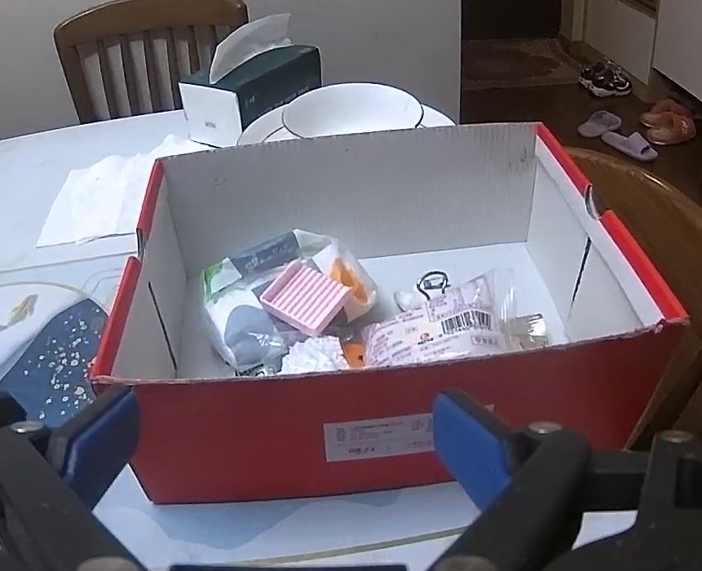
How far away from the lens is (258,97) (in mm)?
597

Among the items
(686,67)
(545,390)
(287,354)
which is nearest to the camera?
(545,390)

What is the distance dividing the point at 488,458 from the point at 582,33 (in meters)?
3.247

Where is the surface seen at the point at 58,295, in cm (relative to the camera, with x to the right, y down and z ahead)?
(-23.8, 1.0, 45.7)

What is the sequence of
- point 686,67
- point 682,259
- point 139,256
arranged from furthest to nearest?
point 686,67 → point 682,259 → point 139,256

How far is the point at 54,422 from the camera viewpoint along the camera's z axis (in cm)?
35.8

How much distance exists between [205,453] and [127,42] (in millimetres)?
1198

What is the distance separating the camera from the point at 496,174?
0.435 m

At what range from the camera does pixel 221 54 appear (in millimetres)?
575

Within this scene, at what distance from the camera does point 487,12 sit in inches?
110.35

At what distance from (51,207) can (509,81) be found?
7.910 ft

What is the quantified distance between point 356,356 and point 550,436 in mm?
263

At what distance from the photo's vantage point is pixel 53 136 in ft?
2.265

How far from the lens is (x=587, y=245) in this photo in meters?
0.359

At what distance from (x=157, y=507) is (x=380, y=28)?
124.3 centimetres

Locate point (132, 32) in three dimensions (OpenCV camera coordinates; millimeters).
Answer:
(-465, -548, 1172)

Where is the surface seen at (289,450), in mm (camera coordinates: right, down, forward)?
(-28, 79, 282)

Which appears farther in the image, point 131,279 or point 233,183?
point 233,183

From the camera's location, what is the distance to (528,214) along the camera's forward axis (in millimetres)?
460

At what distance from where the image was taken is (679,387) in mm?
466

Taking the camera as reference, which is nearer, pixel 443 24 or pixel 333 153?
pixel 333 153

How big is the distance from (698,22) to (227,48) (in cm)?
210.9

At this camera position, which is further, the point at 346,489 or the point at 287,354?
the point at 287,354
